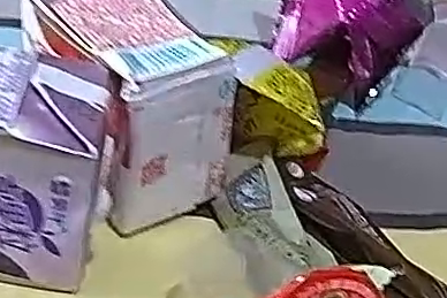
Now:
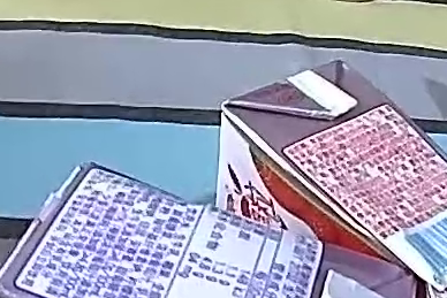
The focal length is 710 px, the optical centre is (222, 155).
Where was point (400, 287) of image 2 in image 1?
[94, 72]
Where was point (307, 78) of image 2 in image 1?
out of view
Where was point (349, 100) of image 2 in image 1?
out of view
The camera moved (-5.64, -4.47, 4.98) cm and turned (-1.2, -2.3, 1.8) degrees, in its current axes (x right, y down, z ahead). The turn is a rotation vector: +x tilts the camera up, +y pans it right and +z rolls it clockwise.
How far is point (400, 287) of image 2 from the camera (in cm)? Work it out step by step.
Same point in image 1: (94, 72)
Lens distortion: too large to triangulate
Depth by eye ≈ 12.3 cm
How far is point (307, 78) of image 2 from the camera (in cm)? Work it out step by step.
Same point in image 1: out of view, so can't triangulate
Depth by eye ≈ 16.8 cm
